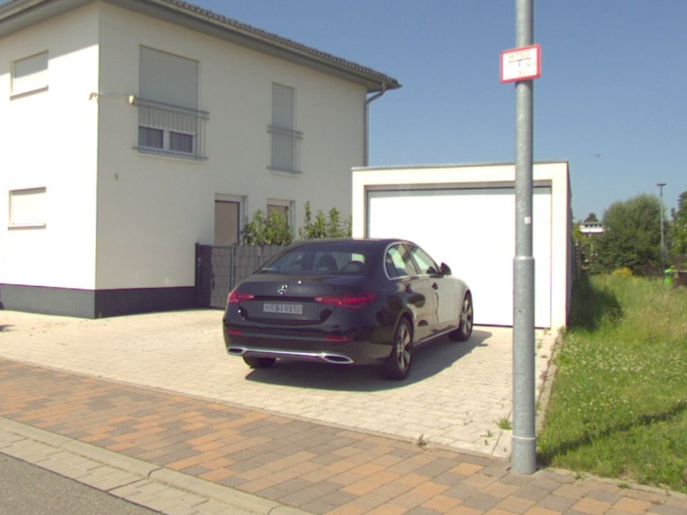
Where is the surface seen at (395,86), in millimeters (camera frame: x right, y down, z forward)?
(1358, -4473, 19590)

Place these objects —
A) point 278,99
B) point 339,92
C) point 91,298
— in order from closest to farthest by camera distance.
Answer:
point 91,298 < point 278,99 < point 339,92

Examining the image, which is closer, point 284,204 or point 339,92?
point 284,204

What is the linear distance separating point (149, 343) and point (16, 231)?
232 inches

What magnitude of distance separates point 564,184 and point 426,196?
2.03m

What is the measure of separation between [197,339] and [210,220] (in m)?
5.11

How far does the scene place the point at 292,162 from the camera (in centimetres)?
1720

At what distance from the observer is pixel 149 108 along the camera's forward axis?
13.5 metres

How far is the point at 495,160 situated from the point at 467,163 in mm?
427

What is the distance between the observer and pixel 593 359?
8.90 metres

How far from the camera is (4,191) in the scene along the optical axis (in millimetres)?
14113

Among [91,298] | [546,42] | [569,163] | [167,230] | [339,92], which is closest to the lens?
[546,42]

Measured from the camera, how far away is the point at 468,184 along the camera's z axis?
11757mm

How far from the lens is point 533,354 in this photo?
8.98 metres

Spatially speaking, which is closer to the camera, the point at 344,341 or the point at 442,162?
the point at 344,341

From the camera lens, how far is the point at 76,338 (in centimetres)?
1026

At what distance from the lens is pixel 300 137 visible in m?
17.3

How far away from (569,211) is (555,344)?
261cm

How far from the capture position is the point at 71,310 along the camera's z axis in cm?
1273

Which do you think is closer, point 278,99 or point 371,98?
point 278,99

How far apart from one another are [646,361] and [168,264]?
854 cm

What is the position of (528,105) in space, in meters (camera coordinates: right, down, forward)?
(1.12, -0.92, 4.65)

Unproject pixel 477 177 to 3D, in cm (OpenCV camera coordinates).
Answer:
(204, -122, 1156)
